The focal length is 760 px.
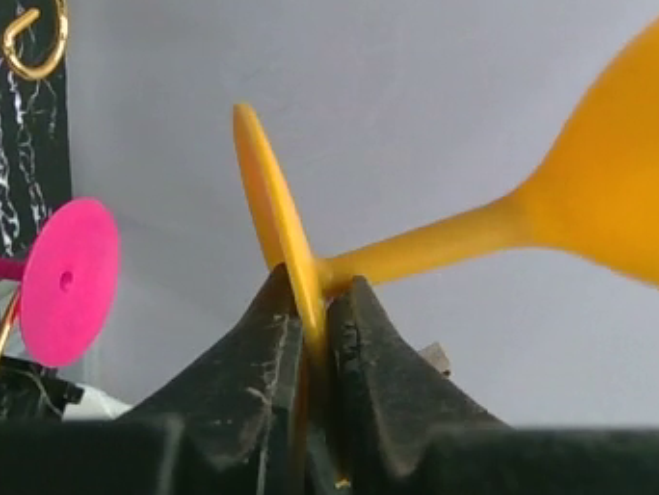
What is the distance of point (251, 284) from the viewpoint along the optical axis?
85.7cm

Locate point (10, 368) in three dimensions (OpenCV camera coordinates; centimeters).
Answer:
(-25.0, 9.4, 60.0)

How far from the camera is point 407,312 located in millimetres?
817

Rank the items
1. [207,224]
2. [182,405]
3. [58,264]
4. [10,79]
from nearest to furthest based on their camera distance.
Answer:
1. [182,405]
2. [58,264]
3. [10,79]
4. [207,224]

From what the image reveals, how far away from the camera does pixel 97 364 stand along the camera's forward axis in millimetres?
955

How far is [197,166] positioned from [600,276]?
1.415 ft

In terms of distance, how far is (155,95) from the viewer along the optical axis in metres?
0.793

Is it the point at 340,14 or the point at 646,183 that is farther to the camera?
the point at 340,14

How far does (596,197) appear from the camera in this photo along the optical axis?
0.146 metres

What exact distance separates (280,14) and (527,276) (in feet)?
1.178

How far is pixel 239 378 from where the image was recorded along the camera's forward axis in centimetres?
9.0

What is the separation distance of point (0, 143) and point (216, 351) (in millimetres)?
667

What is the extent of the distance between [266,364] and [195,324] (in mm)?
824

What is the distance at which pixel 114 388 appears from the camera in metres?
0.974

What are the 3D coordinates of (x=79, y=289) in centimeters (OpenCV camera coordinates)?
(-11.4, 1.9, 34.8)

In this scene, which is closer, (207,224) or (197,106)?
(197,106)

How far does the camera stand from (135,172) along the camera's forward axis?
32.91 inches

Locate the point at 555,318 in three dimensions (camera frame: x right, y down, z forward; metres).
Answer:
(0.231, 0.072, 0.776)

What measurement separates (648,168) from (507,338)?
0.681 meters

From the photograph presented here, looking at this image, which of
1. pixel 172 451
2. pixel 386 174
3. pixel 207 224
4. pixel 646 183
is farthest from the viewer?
pixel 207 224

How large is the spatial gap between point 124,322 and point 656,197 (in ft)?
2.796

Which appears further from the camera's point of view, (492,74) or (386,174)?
(386,174)

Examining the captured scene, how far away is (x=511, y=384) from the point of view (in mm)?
822
